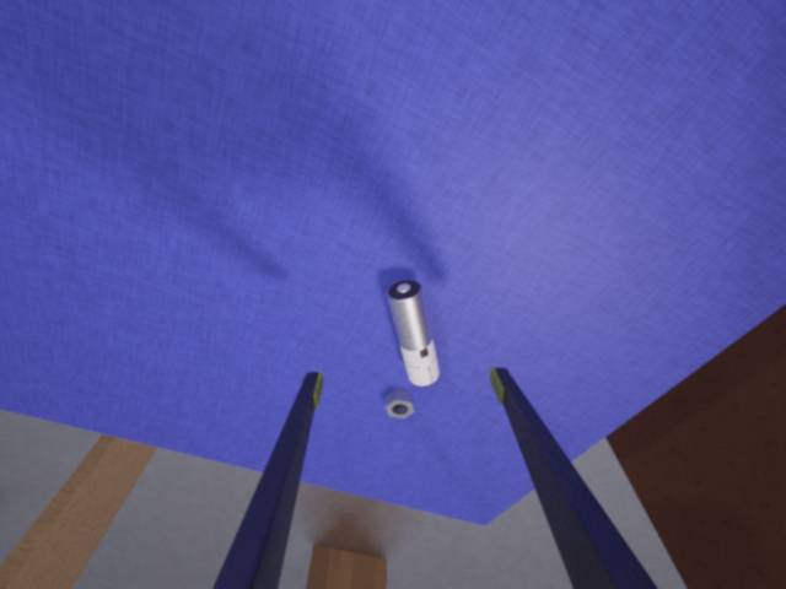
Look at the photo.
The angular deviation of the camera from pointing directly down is 34°.
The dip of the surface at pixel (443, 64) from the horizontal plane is 0°.
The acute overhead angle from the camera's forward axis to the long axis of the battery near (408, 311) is 13°.
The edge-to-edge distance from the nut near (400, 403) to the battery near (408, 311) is 1.1 inches.
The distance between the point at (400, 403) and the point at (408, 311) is 3.6 inches.
